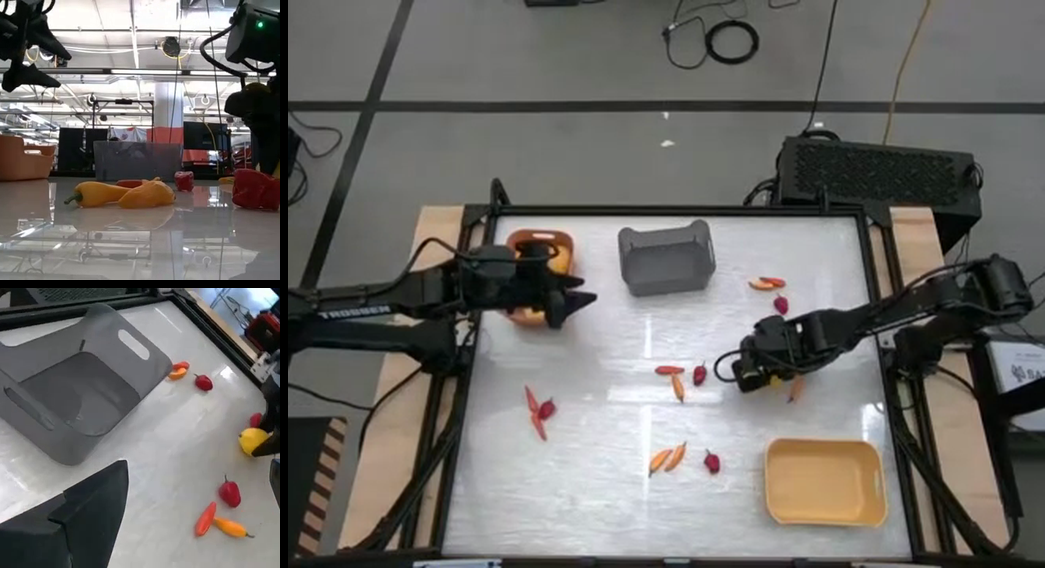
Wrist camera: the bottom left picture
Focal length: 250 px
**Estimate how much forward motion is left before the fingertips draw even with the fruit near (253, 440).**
about 12.7 in

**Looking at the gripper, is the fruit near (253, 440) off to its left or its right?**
right

